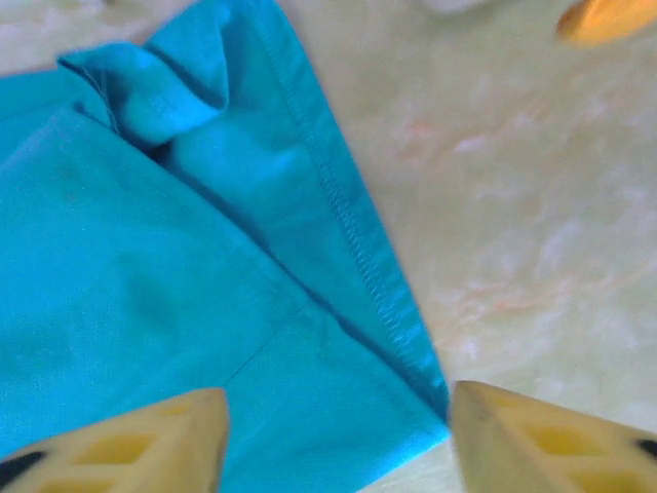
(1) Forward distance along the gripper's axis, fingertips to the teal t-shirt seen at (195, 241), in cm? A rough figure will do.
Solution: Around 9 cm
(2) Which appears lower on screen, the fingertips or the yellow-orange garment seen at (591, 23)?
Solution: The fingertips
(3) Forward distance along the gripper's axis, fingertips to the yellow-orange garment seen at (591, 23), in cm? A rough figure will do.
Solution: Around 3 cm
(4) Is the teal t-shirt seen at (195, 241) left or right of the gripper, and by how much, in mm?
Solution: Left: 63 mm
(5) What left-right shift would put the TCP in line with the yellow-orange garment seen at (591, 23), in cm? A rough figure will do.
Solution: Right: 6 cm
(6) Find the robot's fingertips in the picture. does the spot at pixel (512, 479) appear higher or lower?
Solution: Lower
